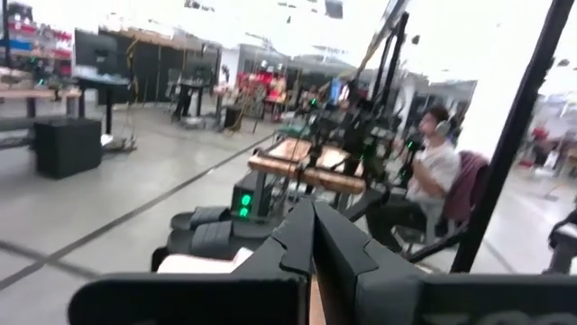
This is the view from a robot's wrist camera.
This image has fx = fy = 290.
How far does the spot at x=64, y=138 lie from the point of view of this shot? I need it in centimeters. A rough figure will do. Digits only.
301
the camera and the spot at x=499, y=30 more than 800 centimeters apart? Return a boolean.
false
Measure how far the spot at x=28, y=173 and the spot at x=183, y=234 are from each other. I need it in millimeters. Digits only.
3493
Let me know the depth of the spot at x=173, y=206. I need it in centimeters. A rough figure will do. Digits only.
296
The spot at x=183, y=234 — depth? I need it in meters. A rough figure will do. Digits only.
0.62
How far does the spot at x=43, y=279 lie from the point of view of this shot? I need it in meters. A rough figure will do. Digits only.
1.76
